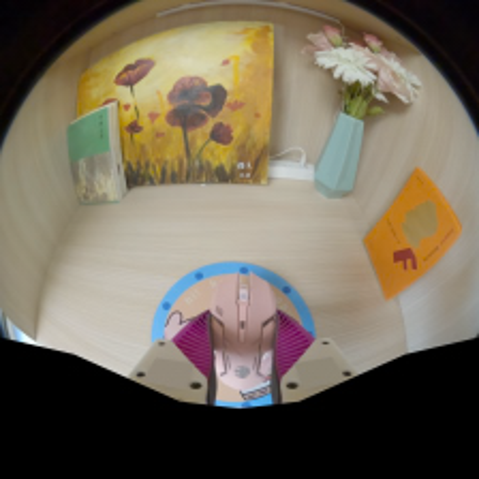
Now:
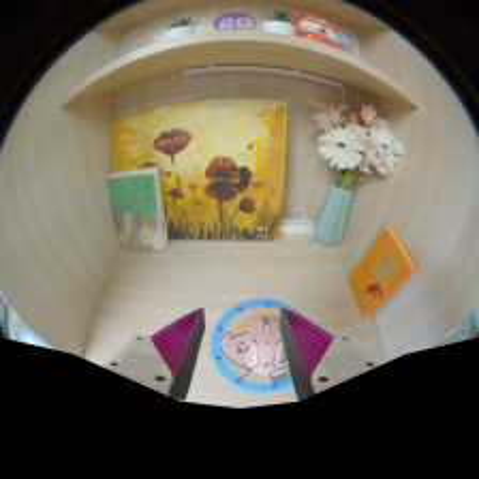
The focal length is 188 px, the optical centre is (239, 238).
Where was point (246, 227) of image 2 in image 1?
[222, 164]
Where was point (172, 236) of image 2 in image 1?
[129, 182]
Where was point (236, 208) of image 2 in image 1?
[206, 138]
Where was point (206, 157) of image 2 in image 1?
[170, 80]
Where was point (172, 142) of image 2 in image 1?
[133, 72]
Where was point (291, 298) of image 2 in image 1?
[282, 262]
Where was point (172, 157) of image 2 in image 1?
[131, 87]
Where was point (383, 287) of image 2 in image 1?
[419, 254]
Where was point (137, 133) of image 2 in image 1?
[102, 75]
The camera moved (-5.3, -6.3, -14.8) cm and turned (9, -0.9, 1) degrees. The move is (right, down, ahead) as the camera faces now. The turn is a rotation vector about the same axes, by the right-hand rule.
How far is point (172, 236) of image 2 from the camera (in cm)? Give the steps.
Match in image 1: (129, 182)
Lens distortion: too large to triangulate
Depth by eye: about 55.5 cm
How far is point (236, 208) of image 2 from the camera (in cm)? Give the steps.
Match in image 1: (206, 138)
Lens distortion: too large to triangulate
Depth by eye: about 50.6 cm
